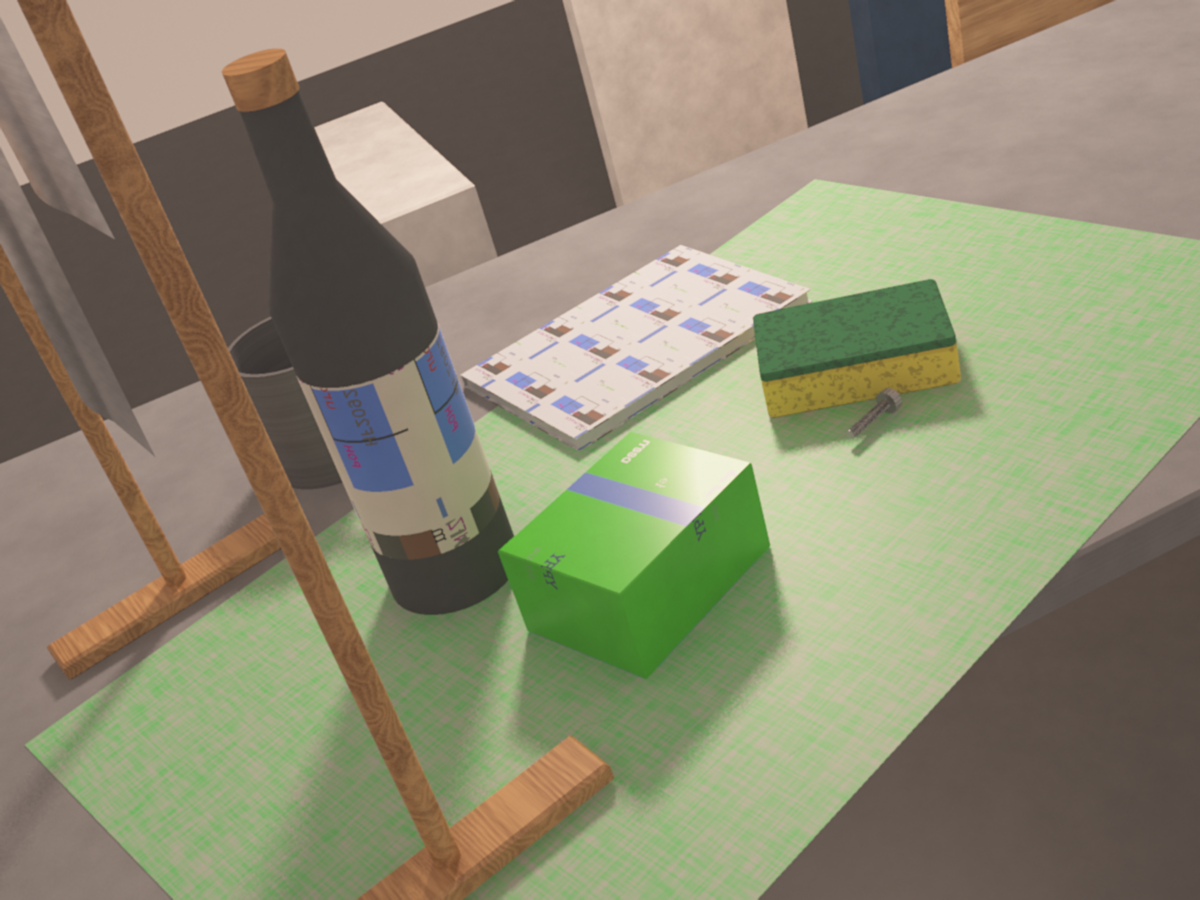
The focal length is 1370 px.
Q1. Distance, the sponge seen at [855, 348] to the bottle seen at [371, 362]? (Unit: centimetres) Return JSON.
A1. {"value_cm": 29.7}

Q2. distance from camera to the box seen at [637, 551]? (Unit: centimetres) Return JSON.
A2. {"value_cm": 65.9}

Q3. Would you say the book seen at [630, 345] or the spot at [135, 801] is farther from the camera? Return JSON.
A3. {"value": "book seen at [630, 345]"}

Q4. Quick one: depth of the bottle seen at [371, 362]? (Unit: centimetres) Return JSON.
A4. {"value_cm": 66.0}

